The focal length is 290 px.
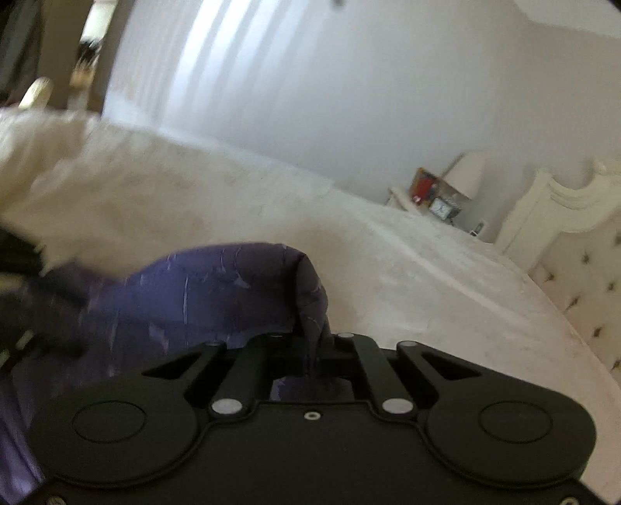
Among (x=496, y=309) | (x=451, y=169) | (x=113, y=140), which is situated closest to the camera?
(x=113, y=140)

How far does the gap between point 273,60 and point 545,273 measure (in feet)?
4.738

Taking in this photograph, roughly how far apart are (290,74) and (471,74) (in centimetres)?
94.0

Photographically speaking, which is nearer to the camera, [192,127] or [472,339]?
[472,339]

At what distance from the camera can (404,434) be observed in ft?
0.158

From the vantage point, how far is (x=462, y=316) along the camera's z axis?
0.535 metres

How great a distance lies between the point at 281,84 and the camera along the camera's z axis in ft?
3.621

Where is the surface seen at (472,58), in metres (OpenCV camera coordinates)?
(0.813, -1.035, 1.064)

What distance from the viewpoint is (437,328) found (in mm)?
465

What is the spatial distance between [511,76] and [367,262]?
62.51 inches

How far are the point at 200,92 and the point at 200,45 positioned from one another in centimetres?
23.2

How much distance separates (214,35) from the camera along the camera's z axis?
36.23 inches

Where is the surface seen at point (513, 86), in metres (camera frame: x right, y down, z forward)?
(1.142, -0.992, 1.142)

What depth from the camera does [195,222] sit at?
1.307ft

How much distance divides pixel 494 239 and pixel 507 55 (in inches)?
42.54

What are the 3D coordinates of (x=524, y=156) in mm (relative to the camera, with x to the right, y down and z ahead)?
(1045, -509, 1093)

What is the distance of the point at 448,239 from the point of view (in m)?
0.862

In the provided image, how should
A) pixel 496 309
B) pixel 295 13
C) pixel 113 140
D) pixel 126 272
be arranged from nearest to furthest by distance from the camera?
1. pixel 126 272
2. pixel 113 140
3. pixel 496 309
4. pixel 295 13

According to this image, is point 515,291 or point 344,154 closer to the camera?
point 515,291

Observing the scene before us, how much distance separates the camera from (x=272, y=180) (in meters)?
0.627

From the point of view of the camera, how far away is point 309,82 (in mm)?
1109

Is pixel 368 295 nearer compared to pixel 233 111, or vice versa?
pixel 368 295

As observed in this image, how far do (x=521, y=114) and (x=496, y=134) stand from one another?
0.199 meters
